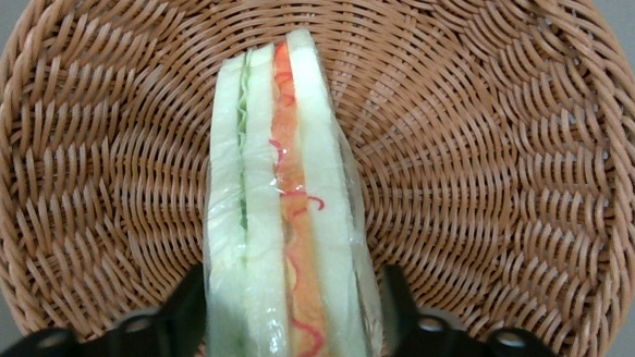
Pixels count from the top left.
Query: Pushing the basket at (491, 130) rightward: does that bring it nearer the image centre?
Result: no
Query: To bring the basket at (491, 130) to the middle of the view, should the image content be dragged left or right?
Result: left
